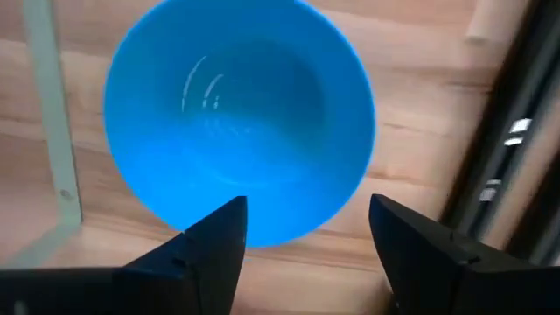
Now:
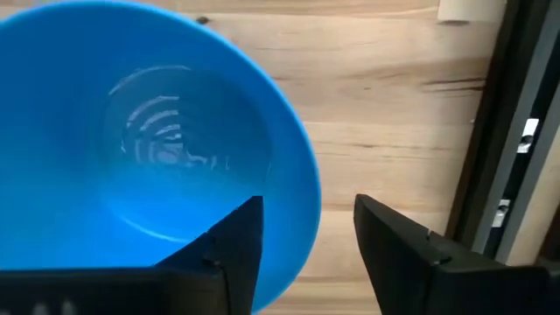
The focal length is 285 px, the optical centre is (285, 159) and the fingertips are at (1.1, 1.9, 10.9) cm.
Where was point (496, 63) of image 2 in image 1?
[502, 75]
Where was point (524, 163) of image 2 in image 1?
[509, 155]
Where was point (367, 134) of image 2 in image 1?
[395, 116]
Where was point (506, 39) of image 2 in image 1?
[513, 57]
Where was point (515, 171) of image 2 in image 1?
[503, 161]
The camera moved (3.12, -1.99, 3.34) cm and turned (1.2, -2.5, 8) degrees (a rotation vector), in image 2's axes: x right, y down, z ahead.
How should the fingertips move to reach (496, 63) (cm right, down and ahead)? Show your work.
Same point in image 1: (502, 75)
Lens distortion: small, but the parallax is too slight for a reliable depth
Depth by eye: about 11.7 cm
Right of the camera = (x - centre x) * depth / focal length = (496 - 285) * 11.7 / 285 = 8.7 cm
Down from the camera = (y - centre y) * depth / focal length = (63 - 159) * 11.7 / 285 = -3.9 cm
Offset = (right, down, depth) - fingertips = (8.7, -3.9, 11.7) - (1.1, 1.9, 10.9) = (7.6, -5.8, 0.8) cm
Would closing now pinch that exact spot? no
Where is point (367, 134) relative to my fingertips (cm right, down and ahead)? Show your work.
Same point in image 1: (395, 116)
Lens distortion: small
Corrected for the turn = (395, 116) rotated by (-1.2, 2.5, -8) degrees = (402, 105)
Parallax in x = 402 - 367 = 35 px
Pixels from centre = 402 - 285 = 117 px
Depth = (focal length * move right - pixels from centre * move ahead) / parallax = (285 * 3.12 - 117 * 3.34) / 35 = (889.2 - 390.78) / 35 = 498.42 / 35 = 14.2 cm
Right of the camera = (x - centre x) * depth / focal length = (367 - 285) * 14.2 / 285 = 4.1 cm
Down from the camera = (y - centre y) * depth / focal length = (134 - 159) * 14.2 / 285 = -1.2 cm
Offset = (right, down, depth) - fingertips = (4.1, -1.2, 14.2) - (1.1, 1.9, 10.9) = (3.0, -3.1, 3.3) cm
Would closing now pinch that exact spot? no
